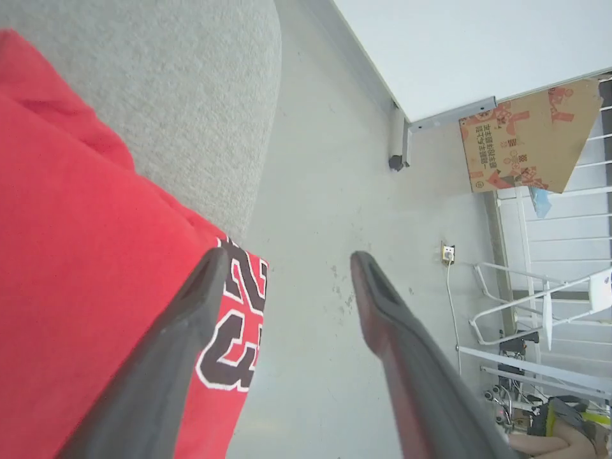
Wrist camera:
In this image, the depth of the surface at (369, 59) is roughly 106 cm.
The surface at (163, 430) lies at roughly 6 cm from the camera.
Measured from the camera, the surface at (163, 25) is 17 cm away.
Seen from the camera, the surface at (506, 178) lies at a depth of 243 cm.
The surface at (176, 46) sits 17 cm from the camera.
